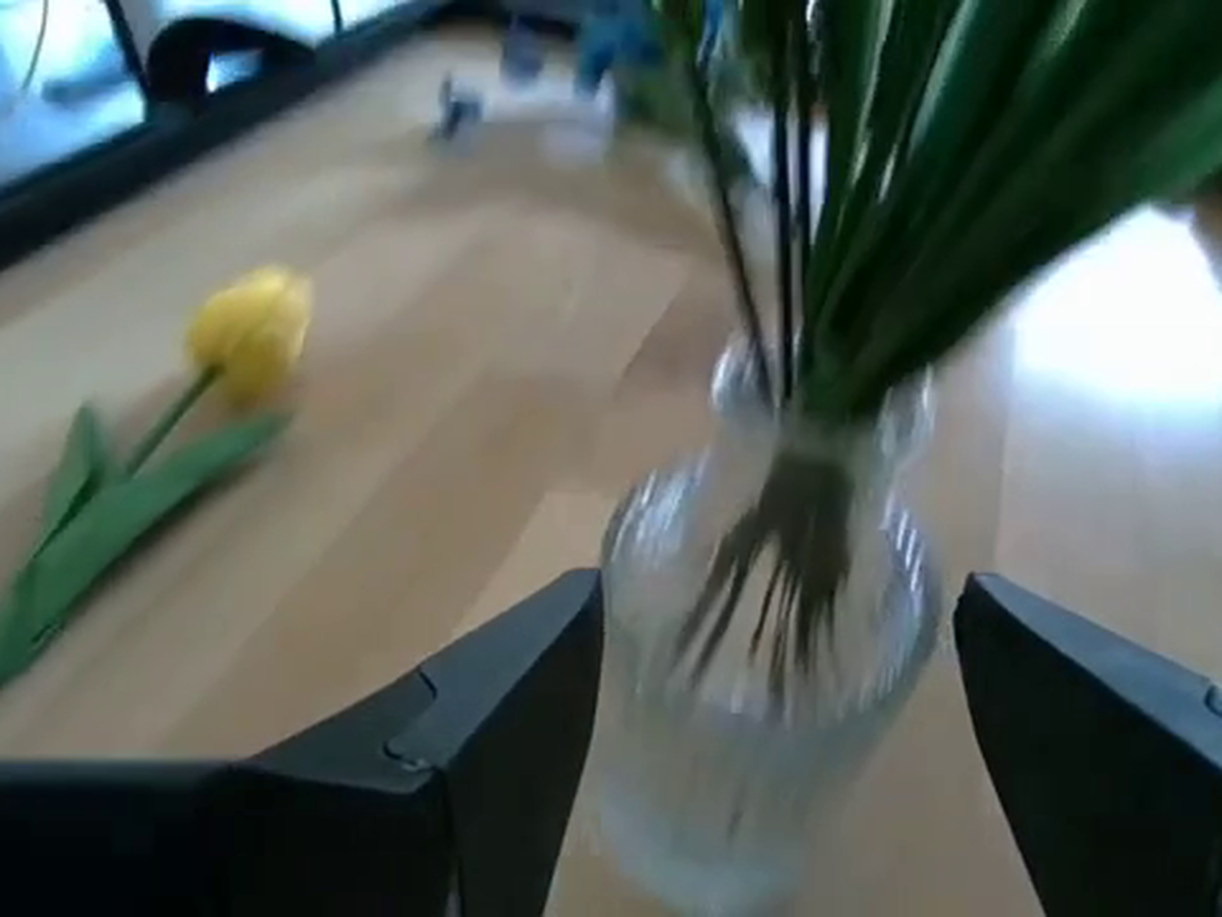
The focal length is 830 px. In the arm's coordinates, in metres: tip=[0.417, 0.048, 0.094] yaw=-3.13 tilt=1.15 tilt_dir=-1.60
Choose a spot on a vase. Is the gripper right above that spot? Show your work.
Vase: at (775, 635)
Spot straight below the gripper: (740, 706)
Offset right in the picture: about 0.003 m
Offset up in the picture: about 0.006 m
Picture right, in the arm's axes = (cos(yaw), sin(yaw)) = (cos(-3.13), sin(-3.13)) = (-1.000, -0.012)
Picture up, in the arm's axes = (-sin(yaw), cos(yaw)) = (0.012, -1.000)
Move = offset right * picture right + offset up * picture up = 0.003 * (-1.000, -0.012) + 0.006 * (0.012, -1.000) = (-0.003, -0.006) m
New position = tip + move = (0.417, 0.048) + (-0.003, -0.006) = (0.414, 0.042) m
Length of the move = sqrt((-0.003)^2 + (-0.006)^2) = 0.007 m
Lined up (within 0.02 m)? 0.007 < 0.02, so yes
